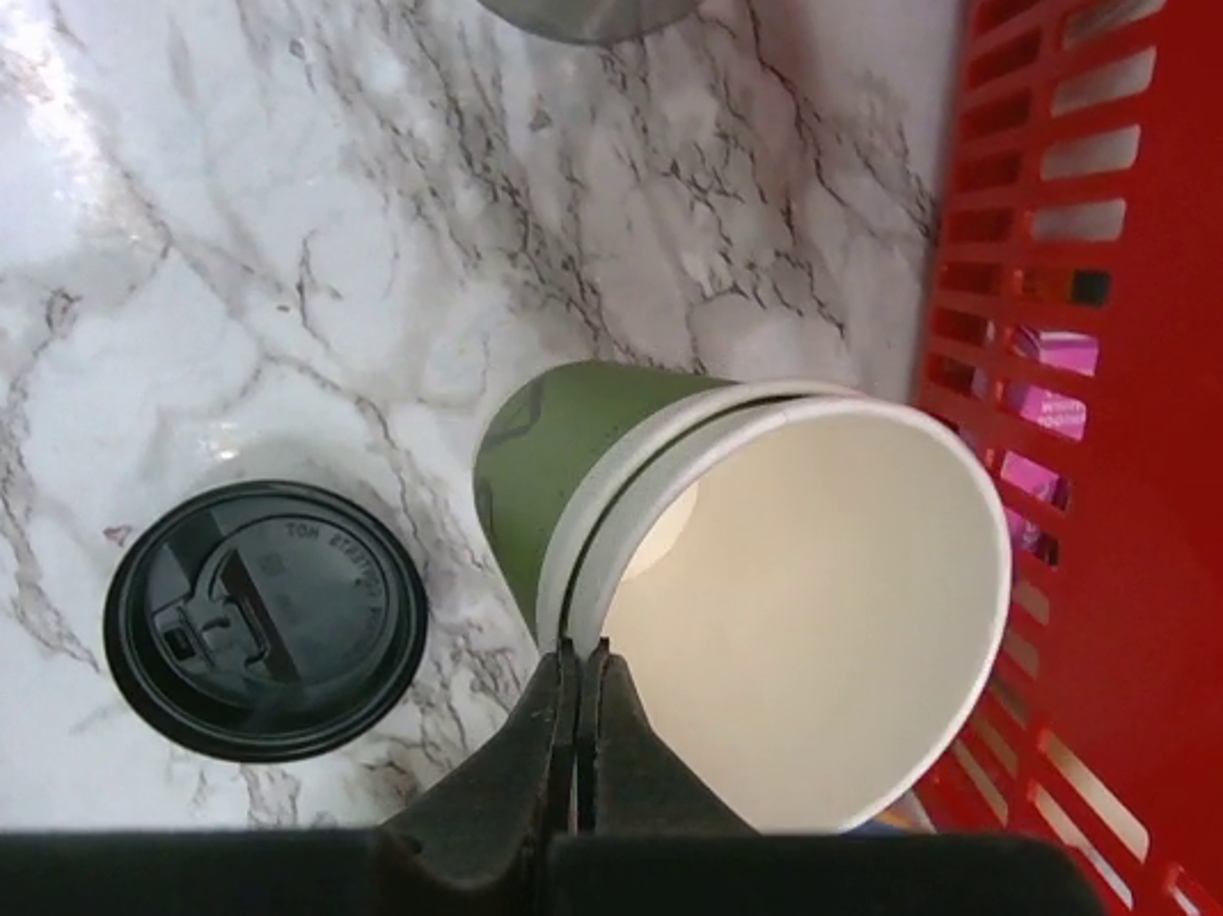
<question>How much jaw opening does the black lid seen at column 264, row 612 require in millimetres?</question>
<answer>92 mm</answer>
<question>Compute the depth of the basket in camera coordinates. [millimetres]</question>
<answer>185 mm</answer>
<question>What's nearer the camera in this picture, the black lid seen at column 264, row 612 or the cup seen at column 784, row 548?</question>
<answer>the cup</answer>
